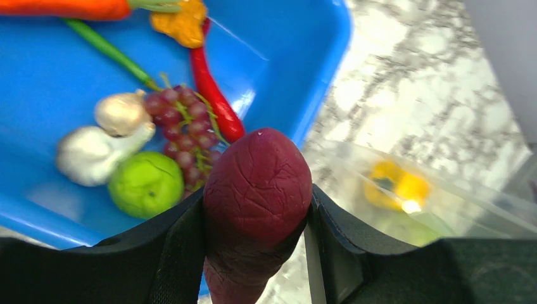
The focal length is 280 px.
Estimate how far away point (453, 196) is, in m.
0.501
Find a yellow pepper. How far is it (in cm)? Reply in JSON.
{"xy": [178, 25], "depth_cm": 30.5}
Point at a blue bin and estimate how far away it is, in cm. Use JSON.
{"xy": [277, 41], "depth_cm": 34.4}
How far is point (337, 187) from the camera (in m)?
0.402
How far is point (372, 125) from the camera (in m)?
0.440
